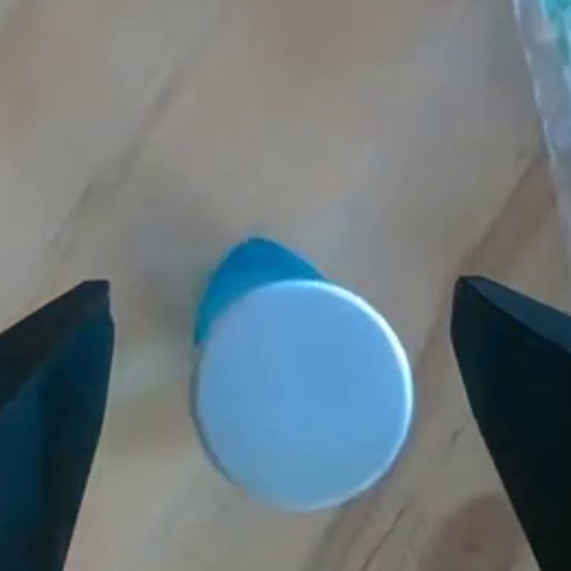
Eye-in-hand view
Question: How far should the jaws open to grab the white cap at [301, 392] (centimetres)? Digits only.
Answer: 2.2

